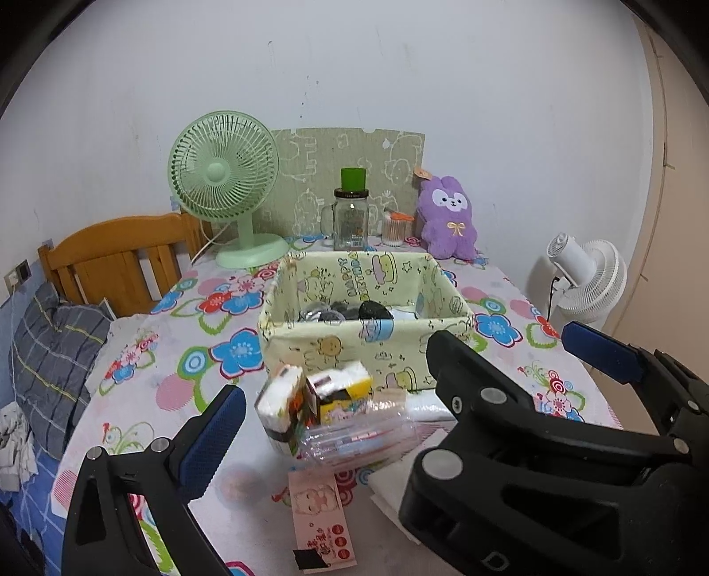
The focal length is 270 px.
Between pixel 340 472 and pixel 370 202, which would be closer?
pixel 340 472

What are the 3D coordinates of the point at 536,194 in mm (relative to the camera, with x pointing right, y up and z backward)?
(547, 353, -646)

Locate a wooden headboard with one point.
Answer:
(115,256)

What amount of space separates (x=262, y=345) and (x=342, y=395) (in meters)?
0.08

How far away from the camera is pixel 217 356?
0.32 metres

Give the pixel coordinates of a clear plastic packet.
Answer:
(358, 438)

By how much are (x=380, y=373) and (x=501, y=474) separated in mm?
219

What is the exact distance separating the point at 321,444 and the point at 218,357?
19.3cm

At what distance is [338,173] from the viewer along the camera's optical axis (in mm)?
612

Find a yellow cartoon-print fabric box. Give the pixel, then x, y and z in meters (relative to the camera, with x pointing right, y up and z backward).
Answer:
(368, 349), at (0.009, -0.035, -0.236)

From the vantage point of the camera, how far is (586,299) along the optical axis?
0.57m

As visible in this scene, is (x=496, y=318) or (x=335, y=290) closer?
(x=335, y=290)

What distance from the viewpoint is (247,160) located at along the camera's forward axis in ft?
1.25

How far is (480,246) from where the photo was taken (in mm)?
739

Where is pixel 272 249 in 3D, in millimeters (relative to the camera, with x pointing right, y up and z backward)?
(-183, 131, -562)

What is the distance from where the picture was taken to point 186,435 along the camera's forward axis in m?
0.07

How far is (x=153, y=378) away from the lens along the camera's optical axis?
274mm

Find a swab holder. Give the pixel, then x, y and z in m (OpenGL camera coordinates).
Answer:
(395, 228), at (0.088, 0.191, -0.615)

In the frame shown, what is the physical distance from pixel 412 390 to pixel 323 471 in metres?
0.13

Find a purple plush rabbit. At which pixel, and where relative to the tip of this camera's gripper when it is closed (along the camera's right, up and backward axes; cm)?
(447, 221), offset (20.2, 23.2, -43.4)

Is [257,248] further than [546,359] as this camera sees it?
Yes

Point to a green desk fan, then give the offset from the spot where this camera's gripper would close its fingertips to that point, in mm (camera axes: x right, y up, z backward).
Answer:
(226,186), offset (-227, 248, -268)

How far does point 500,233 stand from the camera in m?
0.72
